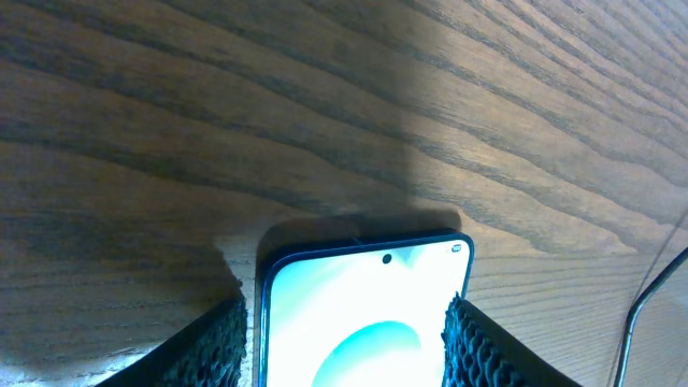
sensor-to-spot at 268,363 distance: 9.7 centimeters
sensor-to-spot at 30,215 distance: 6.9 centimeters
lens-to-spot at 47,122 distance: 6.6 centimeters
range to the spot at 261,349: 9.5 centimeters
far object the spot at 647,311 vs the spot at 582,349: the spot at 647,311
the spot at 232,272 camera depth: 9.3 centimeters
